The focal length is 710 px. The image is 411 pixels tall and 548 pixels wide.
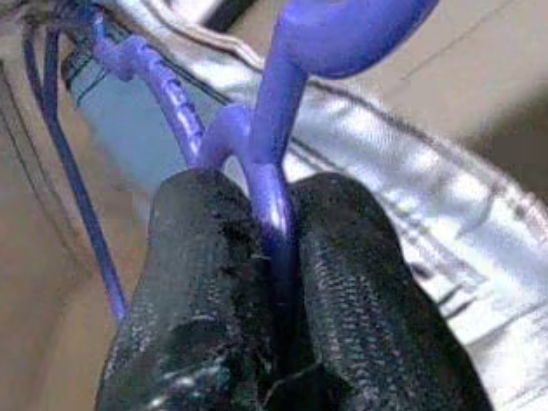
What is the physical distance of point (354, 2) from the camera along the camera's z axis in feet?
0.214

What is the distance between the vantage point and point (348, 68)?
69mm

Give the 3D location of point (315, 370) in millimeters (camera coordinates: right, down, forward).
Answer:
(4, 14, 64)

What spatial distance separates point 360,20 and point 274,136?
0.078 feet

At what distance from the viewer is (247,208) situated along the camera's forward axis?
0.081 metres

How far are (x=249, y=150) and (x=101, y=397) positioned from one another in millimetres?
38

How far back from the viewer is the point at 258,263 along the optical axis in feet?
0.236

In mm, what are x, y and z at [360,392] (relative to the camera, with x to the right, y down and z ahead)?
(7, 15, 61)

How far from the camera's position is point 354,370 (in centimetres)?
6.2

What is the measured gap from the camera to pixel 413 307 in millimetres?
70

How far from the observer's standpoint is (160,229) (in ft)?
0.252

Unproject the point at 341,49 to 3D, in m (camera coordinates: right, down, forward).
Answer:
(0.006, -0.015, 0.068)

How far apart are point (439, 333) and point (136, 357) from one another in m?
0.029

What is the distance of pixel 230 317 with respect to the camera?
2.49 inches

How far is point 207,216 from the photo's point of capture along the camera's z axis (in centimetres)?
7.5
